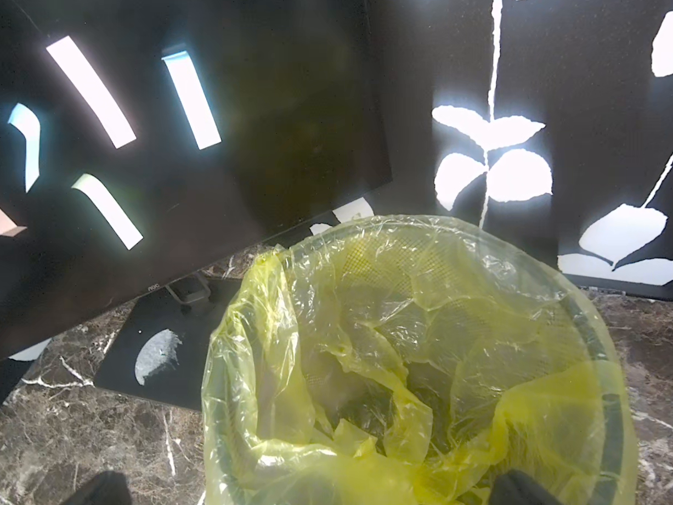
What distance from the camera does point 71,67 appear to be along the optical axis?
0.269m

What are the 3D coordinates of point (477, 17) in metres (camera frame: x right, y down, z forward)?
(0.135, -0.212, 0.388)

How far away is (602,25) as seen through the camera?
366 mm

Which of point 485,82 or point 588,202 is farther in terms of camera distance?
point 588,202

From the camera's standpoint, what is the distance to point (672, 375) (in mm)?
457

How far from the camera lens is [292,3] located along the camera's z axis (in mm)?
294

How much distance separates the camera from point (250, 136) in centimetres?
34.5

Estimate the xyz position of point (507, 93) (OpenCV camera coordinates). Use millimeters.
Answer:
(183, -159, 431)

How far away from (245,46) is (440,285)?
242 mm

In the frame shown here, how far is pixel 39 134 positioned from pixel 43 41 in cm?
6.8

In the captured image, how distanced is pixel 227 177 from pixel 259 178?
3.1cm

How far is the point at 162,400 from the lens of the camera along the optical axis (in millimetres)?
514

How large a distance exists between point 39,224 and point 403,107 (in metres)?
0.418

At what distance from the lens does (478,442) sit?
37.5 centimetres

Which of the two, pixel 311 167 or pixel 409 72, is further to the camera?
pixel 409 72

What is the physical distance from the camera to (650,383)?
45.5cm

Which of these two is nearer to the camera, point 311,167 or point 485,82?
point 311,167

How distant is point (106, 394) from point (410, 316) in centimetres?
49.7

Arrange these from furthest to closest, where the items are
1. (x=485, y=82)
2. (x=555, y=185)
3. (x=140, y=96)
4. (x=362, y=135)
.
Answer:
(x=555, y=185) → (x=485, y=82) → (x=362, y=135) → (x=140, y=96)

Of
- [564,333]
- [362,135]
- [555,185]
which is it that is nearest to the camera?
[564,333]

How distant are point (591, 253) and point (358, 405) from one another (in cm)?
38.3

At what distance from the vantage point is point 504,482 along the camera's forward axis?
8.8cm

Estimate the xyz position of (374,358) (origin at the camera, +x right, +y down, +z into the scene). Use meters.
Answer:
(0.038, 0.102, 0.374)
